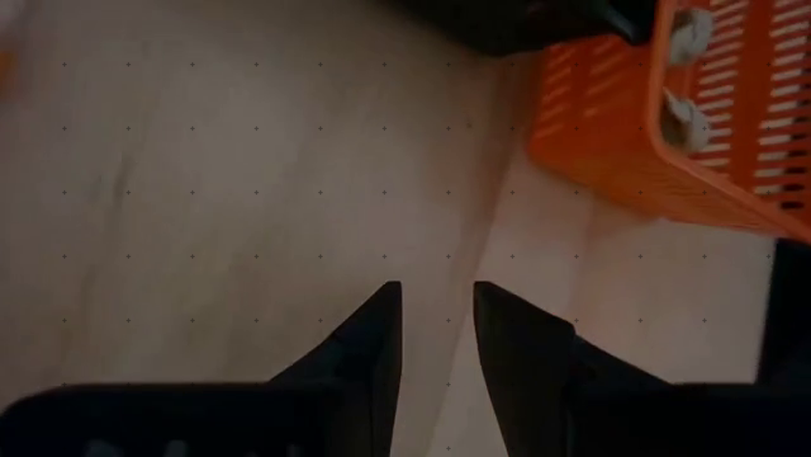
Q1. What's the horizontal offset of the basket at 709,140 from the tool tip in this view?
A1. right: 123 mm

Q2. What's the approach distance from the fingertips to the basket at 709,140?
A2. 87 mm

